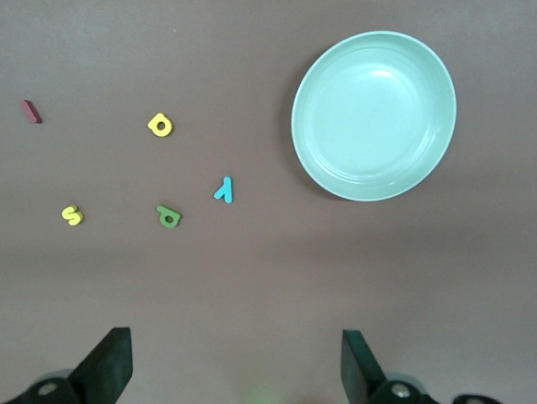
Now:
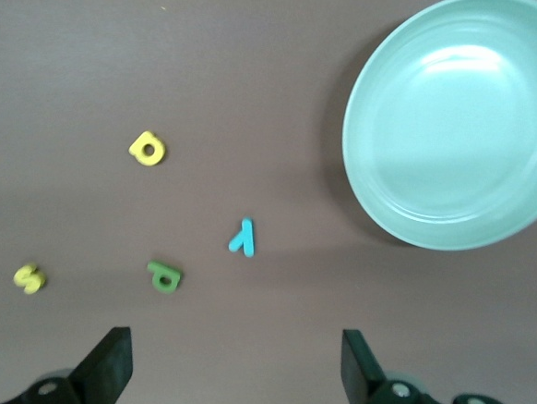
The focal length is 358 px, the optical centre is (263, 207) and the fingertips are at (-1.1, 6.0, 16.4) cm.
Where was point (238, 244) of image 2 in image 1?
[221, 194]
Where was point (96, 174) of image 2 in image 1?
[123, 141]
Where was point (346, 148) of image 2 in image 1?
[294, 129]
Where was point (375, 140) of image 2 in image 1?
[315, 124]
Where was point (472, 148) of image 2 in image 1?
[383, 132]
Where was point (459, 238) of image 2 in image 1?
[373, 193]
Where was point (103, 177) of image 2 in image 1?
[128, 143]
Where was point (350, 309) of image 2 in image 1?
[300, 245]
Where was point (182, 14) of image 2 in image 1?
[186, 35]
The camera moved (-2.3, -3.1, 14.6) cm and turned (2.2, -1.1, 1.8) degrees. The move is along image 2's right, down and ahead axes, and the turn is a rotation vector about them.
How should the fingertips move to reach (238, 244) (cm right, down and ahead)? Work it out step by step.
Match in image 1: (221, 194)
Lens distortion: small
With the camera's turn undone = (221, 194) rotated by (-2.2, 1.1, -1.8) degrees = (228, 209)
Parallax in y = 209 - 244 = -35 px
Pixels from centre = 209 - 207 = 2 px
Depth = (focal length * move down - pixels from centre * move ahead) / parallax = (358 * (-3.1) - 2 * 14.6) / (-35) = (-1109.8 - 29.2) / (-35) = -1139 / (-35) = 32.5 cm
Right of the camera = (x - centre x) * depth / focal length = (238 - 263) * 32.5 / 358 = -2.3 cm
Down from the camera = (y - centre y) * depth / focal length = (244 - 207) * 32.5 / 358 = 3.4 cm
From the fingertips = (right, down, depth) - fingertips = (-2.3, 3.4, 32.5) - (-1.1, 6.0, 16.4) = (-1.2, -2.6, 16.1) cm
Between the fingers? no
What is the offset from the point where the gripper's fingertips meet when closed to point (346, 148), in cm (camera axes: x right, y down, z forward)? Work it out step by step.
Match in image 1: (294, 129)
Lens distortion: small
With the camera's turn undone = (294, 129) rotated by (-2.2, 1.1, -1.8) degrees = (298, 142)
Parallax in x = 298 - 346 = -48 px
Pixels from centre = 298 - 263 = 35 px
Depth = (focal length * move right - pixels from centre * move ahead) / parallax = (358 * (-2.3) - 35 * 14.6) / (-48) = (-823.4 - 511) / (-48) = -1334.4 / (-48) = 27.8 cm
Right of the camera = (x - centre x) * depth / focal length = (346 - 263) * 27.8 / 358 = 6.4 cm
Down from the camera = (y - centre y) * depth / focal length = (148 - 207) * 27.8 / 358 = -4.6 cm
From the fingertips = (right, down, depth) - fingertips = (6.4, -4.6, 27.8) - (-1.1, 6.0, 16.4) = (7.5, -10.6, 11.4) cm
Between the fingers? no
